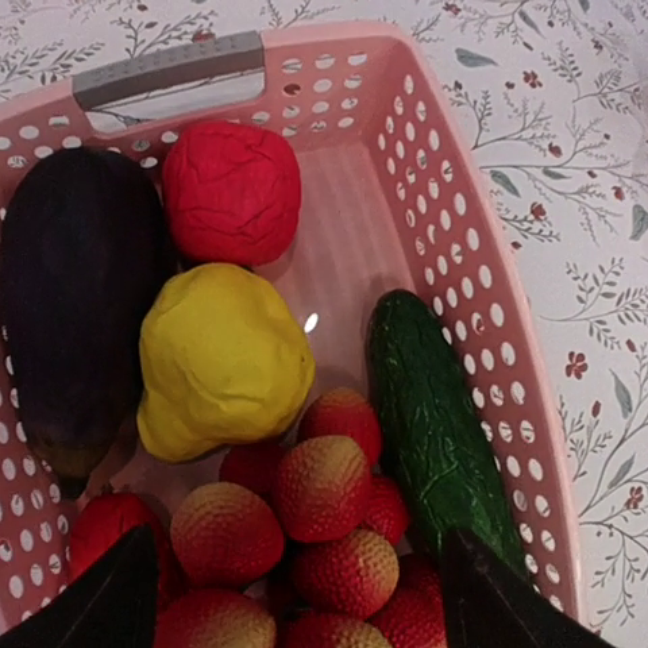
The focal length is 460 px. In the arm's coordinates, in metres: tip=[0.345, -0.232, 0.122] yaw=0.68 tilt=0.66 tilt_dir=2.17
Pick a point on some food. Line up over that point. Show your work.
Food: at (435, 444)
Where the gripper would land: (290, 506)
Error right in the picture ≈ 0.057 m
Error up in the picture ≈ 0.018 m
Picture right, in the arm's axes = (cos(yaw), sin(yaw)) = (cos(0.68), sin(0.68)) = (0.778, 0.629)
Picture up, in the arm's axes = (-sin(yaw), cos(yaw)) = (-0.629, 0.778)
Move = error right · picture right + error up · picture up = 0.057 · (0.778, 0.629) + 0.018 · (-0.629, 0.778) = (0.033, 0.050) m
Target = tip + move = (0.345, -0.232) + (0.033, 0.050) = (0.378, -0.182) m
Distance to move = √(0.033² + 0.050²) = 0.060 m
Lined up before the move (within 0.02 m)? 0.060 ≥ 0.02, so no
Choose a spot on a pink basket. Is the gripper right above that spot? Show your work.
Pink basket: at (397, 212)
Where the gripper would land: (290, 506)
Error right in the picture ≈ 0.056 m
Error up in the picture ≈ 0.130 m
Picture right, in the arm's axes = (cos(yaw), sin(yaw)) = (cos(0.68), sin(0.68)) = (0.778, 0.629)
Picture up, in the arm's axes = (-sin(yaw), cos(yaw)) = (-0.629, 0.778)
Move = error right · picture right + error up · picture up = 0.056 · (0.778, 0.629) + 0.130 · (-0.629, 0.778) = (-0.038, 0.136) m
Target = tip + move = (0.345, -0.232) + (-0.038, 0.136) = (0.307, -0.096) m
Distance to move = √((-0.038)² + 0.136²) = 0.141 m
Lined up (within 0.02 m)? 0.141 ≥ 0.02, so no
